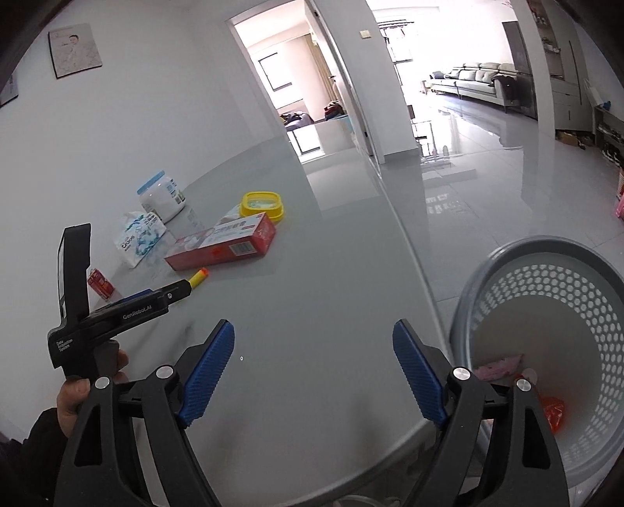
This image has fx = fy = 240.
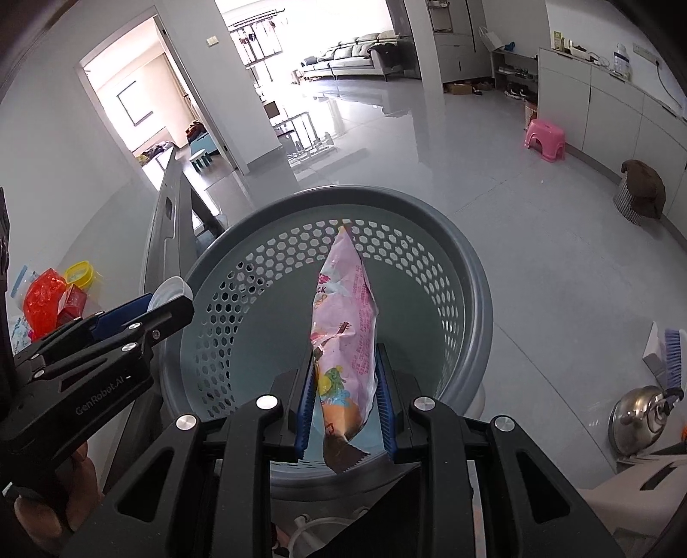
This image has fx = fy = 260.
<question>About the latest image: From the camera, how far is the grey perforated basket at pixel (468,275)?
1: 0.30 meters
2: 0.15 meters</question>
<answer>2</answer>
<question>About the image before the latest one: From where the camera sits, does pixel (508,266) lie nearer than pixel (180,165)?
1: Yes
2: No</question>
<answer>1</answer>
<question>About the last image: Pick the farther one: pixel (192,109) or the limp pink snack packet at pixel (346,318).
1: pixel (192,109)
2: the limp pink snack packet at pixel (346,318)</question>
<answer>1</answer>
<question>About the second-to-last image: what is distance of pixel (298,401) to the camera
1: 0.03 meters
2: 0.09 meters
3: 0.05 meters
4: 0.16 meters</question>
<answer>4</answer>
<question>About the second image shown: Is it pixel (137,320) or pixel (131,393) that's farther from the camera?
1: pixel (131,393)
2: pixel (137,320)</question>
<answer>2</answer>
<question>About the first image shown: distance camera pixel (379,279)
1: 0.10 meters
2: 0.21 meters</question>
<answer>2</answer>
